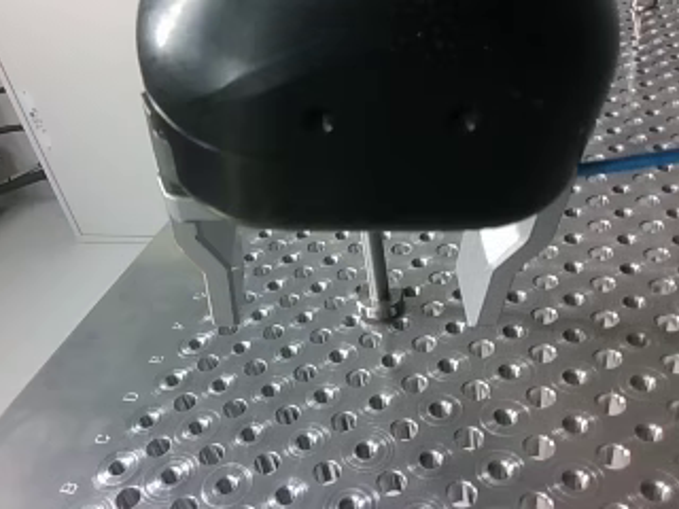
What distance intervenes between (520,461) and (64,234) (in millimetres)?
1854

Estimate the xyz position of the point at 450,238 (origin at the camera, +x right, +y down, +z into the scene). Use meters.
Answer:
(0.050, -0.007, 0.292)

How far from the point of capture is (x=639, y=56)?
425 millimetres

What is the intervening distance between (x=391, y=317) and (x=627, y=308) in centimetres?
8.4

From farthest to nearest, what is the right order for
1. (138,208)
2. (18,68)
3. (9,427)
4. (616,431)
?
(138,208)
(18,68)
(9,427)
(616,431)

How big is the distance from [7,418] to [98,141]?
142.5 cm

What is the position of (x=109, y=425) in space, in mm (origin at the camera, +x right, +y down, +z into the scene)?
(-83, 61, 227)

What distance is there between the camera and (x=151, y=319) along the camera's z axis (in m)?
0.276

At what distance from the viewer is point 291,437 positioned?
211 mm

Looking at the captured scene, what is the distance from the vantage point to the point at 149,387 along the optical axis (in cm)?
24.1

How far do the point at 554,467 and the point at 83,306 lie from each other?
4.934ft

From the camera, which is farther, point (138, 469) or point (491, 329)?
point (491, 329)

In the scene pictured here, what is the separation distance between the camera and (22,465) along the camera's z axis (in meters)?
0.218

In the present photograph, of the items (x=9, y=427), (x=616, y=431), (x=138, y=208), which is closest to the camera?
(x=616, y=431)

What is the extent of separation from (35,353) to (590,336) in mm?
1429

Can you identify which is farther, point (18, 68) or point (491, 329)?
point (18, 68)

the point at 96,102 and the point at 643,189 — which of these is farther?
the point at 96,102

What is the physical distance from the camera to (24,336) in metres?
1.471

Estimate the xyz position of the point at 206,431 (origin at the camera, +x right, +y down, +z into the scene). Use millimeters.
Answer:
(-45, 61, 218)

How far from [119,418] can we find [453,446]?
11.8cm

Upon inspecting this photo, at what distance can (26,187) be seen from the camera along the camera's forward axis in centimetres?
204.4

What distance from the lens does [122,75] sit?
1415 millimetres

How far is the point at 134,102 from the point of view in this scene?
1455mm
